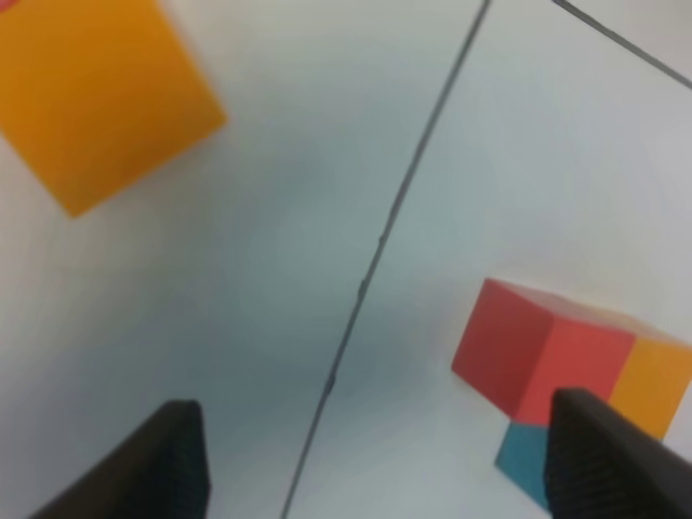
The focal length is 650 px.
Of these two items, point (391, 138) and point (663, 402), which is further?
point (663, 402)

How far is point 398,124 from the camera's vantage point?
0.692 ft

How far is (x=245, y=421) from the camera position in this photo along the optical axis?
0.218 meters

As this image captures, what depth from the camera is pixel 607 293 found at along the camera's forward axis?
0.916ft

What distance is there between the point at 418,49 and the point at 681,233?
6.31 inches

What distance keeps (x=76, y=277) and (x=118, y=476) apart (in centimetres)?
10.5

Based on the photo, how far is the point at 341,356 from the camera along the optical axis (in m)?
0.228

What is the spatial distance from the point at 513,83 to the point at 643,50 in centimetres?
6.3

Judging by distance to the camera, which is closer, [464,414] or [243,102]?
[243,102]

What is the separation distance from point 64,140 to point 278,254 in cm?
8.4

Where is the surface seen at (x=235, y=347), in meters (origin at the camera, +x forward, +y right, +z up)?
(0.209, -0.035, -0.027)

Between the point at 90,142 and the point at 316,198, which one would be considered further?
the point at 316,198

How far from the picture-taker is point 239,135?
0.621ft

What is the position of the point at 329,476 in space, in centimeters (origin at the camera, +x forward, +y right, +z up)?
(24.1, -0.5, -7.8)

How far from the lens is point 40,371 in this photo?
0.185 meters

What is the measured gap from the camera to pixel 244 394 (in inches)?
8.47

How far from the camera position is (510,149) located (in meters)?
0.234

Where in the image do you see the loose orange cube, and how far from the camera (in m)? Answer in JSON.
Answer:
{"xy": [97, 98], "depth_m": 0.135}
